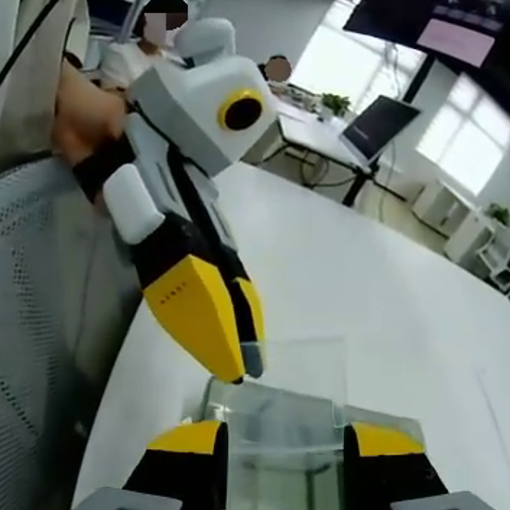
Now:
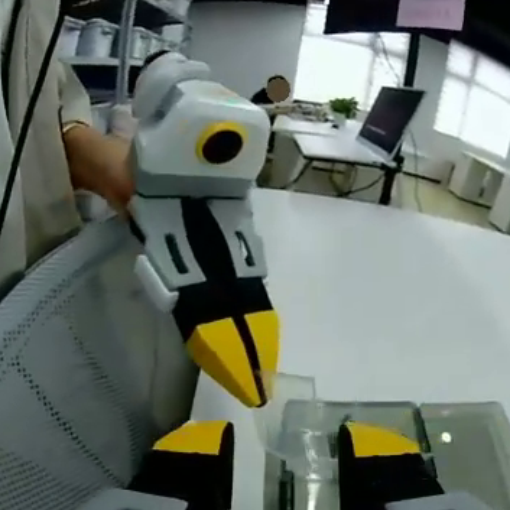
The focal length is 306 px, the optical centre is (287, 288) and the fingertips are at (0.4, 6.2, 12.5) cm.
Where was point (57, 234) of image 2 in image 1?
[26, 152]
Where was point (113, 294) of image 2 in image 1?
[61, 228]
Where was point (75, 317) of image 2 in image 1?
[20, 242]
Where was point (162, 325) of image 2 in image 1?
[96, 272]
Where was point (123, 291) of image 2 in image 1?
[71, 228]
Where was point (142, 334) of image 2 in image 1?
[76, 277]
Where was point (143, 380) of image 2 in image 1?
[72, 325]
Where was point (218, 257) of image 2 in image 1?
[201, 217]
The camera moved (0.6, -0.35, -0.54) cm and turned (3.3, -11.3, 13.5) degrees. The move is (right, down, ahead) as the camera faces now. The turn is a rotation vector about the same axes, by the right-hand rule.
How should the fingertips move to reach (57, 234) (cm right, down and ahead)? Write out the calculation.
Match in image 1: (26, 152)
Lens distortion: too large to triangulate
Estimated depth ≈ 18.6 cm
Right of the camera ≈ -17.9 cm
Down from the camera ≈ -4.2 cm
From the fingertips = (right, down, depth) - fingertips = (-17.9, -4.2, 18.6) - (0.4, 6.2, 12.5) = (-18.3, -10.4, 6.1) cm
Between the fingers? no
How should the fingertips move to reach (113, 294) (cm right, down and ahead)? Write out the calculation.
Match in image 1: (61, 228)
Lens distortion: too large to triangulate
Estimated depth ≈ 24.0 cm
Right of the camera ≈ -15.4 cm
Down from the camera ≈ 0.5 cm
From the fingertips = (right, down, depth) - fingertips = (-15.4, 0.5, 24.0) - (0.4, 6.2, 12.5) = (-15.8, -5.7, 11.5) cm
Between the fingers? no
